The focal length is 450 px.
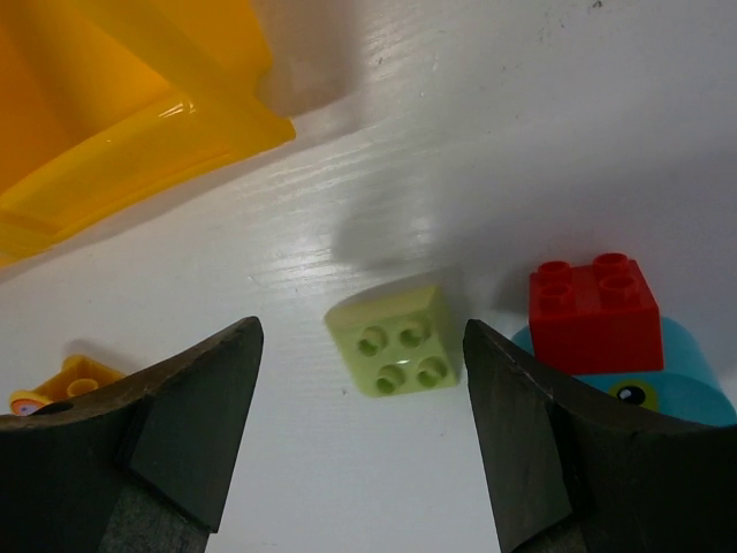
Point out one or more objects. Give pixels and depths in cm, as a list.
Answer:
- loose lime green lego (394,339): 15.5 cm
- red lego (595,302): 12.1 cm

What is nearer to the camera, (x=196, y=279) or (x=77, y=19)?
(x=77, y=19)

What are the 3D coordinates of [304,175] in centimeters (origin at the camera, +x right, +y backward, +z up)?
(-2.6, -15.9, 3.5)

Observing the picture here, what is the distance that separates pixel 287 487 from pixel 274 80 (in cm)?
19.9

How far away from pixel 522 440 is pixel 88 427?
7.5 cm

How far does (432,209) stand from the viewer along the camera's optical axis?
15.0cm

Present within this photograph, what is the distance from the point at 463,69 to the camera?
0.426 ft

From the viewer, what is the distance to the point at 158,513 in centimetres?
8.2

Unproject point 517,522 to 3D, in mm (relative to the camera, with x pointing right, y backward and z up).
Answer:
(29, -92, -51)

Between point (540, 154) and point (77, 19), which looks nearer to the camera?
point (540, 154)

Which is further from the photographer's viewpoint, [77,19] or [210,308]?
[210,308]

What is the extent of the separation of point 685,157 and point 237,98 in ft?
0.392

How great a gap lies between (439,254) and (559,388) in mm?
76

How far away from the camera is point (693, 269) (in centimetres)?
13.4

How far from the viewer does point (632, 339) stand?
0.114 metres

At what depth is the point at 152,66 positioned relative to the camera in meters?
0.095

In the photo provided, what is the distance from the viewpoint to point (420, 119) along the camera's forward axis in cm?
13.9

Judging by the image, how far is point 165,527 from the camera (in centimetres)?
8.5
